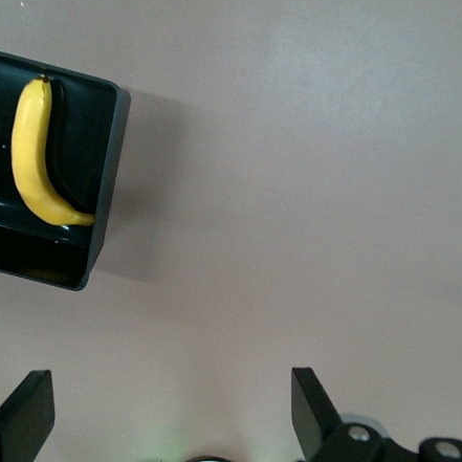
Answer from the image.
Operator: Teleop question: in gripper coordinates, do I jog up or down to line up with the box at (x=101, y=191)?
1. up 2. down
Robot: 1
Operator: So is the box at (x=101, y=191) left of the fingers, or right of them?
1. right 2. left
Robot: 2
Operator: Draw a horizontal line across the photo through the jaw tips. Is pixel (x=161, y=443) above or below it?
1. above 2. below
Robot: 2
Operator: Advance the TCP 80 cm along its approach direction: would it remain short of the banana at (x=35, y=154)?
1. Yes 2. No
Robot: 2
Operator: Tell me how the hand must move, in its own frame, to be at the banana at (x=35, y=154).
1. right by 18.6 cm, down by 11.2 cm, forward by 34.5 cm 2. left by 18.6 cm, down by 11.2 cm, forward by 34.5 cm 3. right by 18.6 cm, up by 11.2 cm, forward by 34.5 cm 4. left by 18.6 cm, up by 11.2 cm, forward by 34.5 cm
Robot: 4
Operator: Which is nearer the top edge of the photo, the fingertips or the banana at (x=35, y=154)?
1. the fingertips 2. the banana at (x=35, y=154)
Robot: 2
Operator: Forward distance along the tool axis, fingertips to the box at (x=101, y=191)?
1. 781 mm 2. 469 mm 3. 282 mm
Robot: 3
